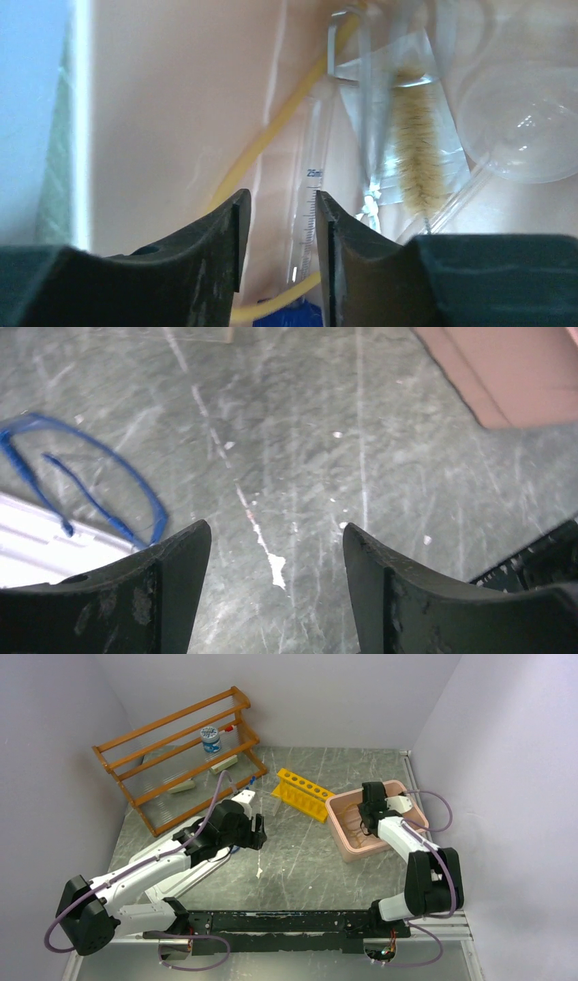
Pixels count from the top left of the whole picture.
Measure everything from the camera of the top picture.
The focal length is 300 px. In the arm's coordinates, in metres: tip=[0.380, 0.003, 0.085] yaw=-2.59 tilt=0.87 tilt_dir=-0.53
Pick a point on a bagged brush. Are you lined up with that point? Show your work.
Bagged brush: pixel (415, 150)
Spot straight below the gripper: (338, 176)
Offset right in the image ≈ 0.052 m
Offset up in the image ≈ 0.021 m
Image right, in the arm's axes = (cos(yaw), sin(yaw)) = (cos(-2.59), sin(-2.59)) = (-0.852, -0.524)
Image up, in the arm's axes = (-sin(yaw), cos(yaw)) = (0.524, -0.852)
Move = offset right * image right + offset up * image up = 0.052 * (-0.852, -0.524) + 0.021 * (0.524, -0.852) = (-0.033, -0.045) m
New position = tip + move = (0.380, 0.003) + (-0.033, -0.045) = (0.347, -0.042) m
Distance to move = sqrt((-0.033)^2 + (-0.045)^2) = 0.056 m
Lined up (within 0.02 m)? 0.056 >= 0.02, so no
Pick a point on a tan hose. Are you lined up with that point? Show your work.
Tan hose: pixel (286, 116)
Spot straight below the gripper: (338, 176)
Offset right in the image ≈ -0.025 m
Offset up in the image ≈ 0.043 m
Image right, in the arm's axes = (cos(yaw), sin(yaw)) = (cos(-2.59), sin(-2.59)) = (-0.852, -0.524)
Image up, in the arm's axes = (-sin(yaw), cos(yaw)) = (0.524, -0.852)
Move = offset right * image right + offset up * image up = -0.025 * (-0.852, -0.524) + 0.043 * (0.524, -0.852) = (0.044, -0.024) m
New position = tip + move = (0.380, 0.003) + (0.044, -0.024) = (0.424, -0.021) m
Distance to move = sqrt(0.044^2 + (-0.024)^2) = 0.050 m
Lined up (within 0.02 m)? 0.050 >= 0.02, so no
